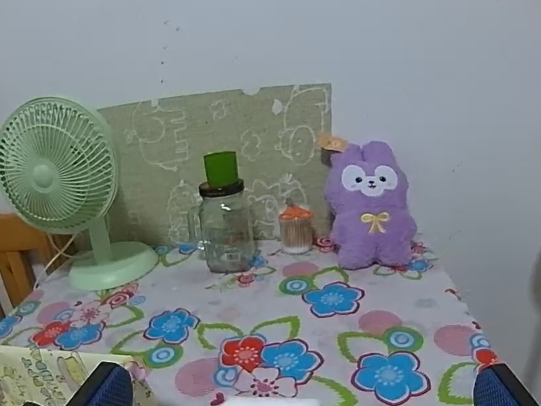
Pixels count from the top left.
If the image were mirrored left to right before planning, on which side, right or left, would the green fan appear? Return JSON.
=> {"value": "right"}
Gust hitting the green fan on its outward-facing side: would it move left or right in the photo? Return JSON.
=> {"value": "right"}
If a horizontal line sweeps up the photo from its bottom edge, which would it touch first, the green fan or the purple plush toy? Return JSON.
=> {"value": "the purple plush toy"}
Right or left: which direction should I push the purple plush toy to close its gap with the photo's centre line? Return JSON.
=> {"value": "left"}
